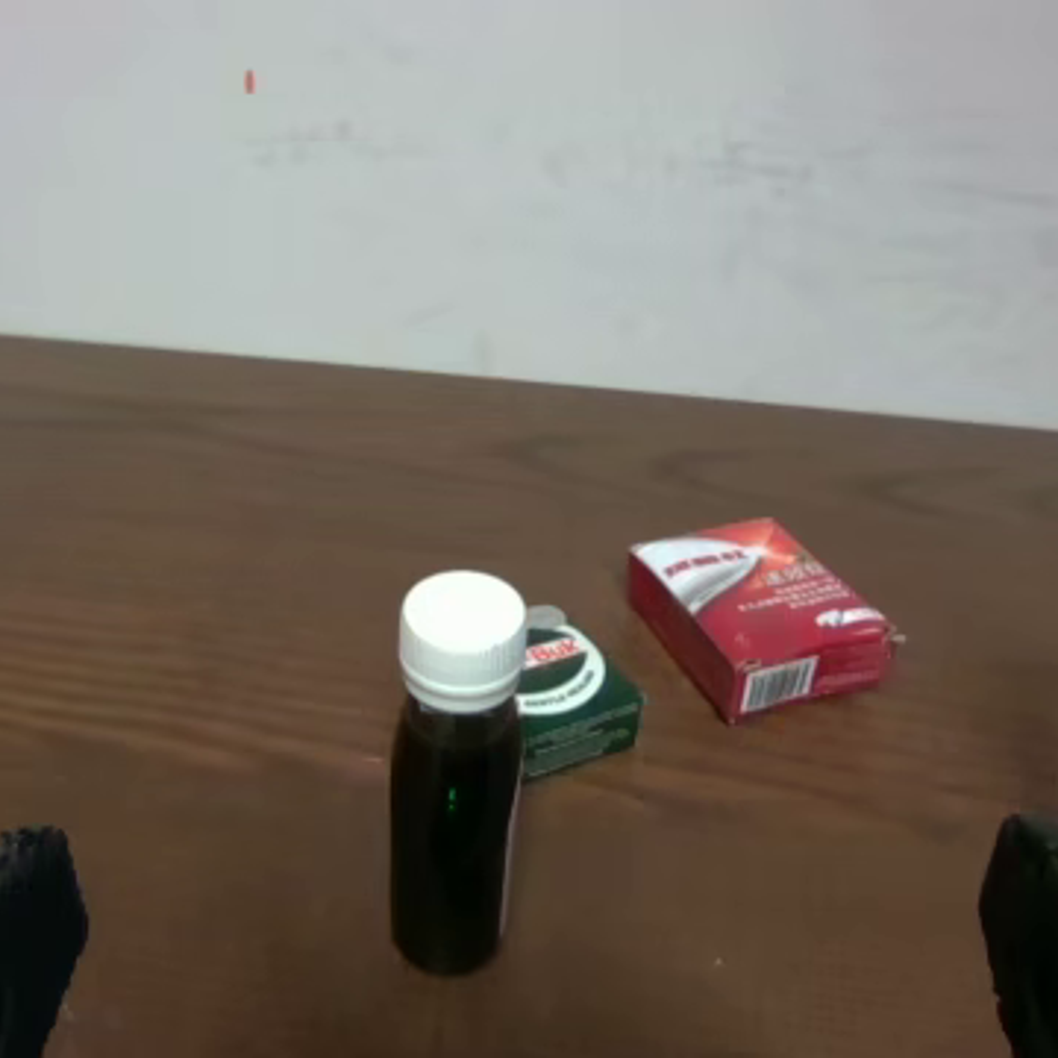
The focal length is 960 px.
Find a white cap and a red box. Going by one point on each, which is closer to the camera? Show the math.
White cap: at (462, 639), depth ≈ 21.1 cm
Red box: at (753, 621), depth ≈ 35.7 cm
Compare the depths: 21.1 < 35.7
Closer: white cap
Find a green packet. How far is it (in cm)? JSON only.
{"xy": [577, 697], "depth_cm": 32.3}
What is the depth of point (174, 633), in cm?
38.1
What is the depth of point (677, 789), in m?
0.328
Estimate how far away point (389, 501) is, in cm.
47.9
